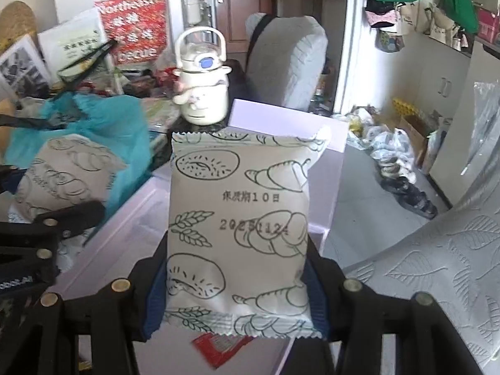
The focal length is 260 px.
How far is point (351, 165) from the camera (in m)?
1.542
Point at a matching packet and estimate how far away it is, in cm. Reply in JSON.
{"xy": [237, 225], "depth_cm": 8.8}
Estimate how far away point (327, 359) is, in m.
0.189
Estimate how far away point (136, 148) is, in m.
0.301
